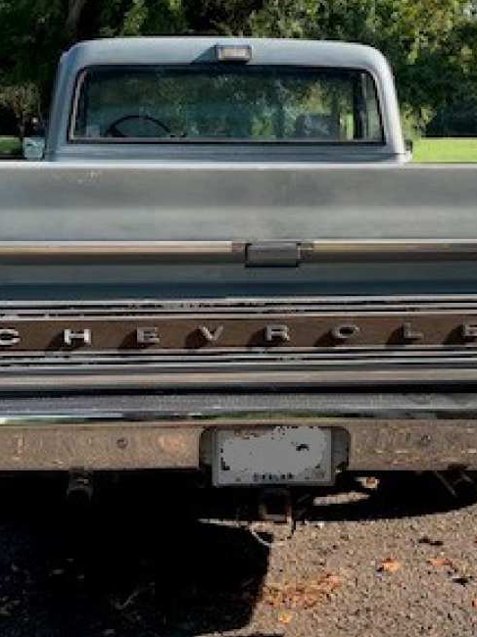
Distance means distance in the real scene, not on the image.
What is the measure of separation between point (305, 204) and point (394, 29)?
22.5 metres

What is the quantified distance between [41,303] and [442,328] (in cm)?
121

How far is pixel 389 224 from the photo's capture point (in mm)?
3514

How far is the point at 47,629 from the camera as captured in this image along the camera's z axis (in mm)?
3963

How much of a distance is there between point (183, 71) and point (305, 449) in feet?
9.12

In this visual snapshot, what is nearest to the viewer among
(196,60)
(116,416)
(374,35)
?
(116,416)

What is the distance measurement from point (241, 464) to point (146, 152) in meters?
2.42

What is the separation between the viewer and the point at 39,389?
349 cm

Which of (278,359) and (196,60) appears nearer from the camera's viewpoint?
(278,359)

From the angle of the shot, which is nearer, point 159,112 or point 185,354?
point 185,354

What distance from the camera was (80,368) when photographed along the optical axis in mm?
3495

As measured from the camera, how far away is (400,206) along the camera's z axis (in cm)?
353

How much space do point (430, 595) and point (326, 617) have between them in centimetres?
43

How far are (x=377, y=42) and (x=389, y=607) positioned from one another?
40672 millimetres

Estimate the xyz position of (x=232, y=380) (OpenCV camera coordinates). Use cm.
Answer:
(-2, 19, 355)

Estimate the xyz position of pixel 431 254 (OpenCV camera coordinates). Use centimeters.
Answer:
(58, -19, 354)

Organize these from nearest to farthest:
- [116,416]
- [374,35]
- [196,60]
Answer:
[116,416], [196,60], [374,35]

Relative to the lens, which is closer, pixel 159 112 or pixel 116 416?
pixel 116 416

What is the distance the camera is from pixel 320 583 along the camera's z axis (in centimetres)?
434

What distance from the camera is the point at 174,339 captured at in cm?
352

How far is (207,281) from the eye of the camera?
3.51m

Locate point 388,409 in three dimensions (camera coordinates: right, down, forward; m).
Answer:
(0.45, 0.27, 3.52)

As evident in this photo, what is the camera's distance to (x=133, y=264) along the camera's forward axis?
3478 mm
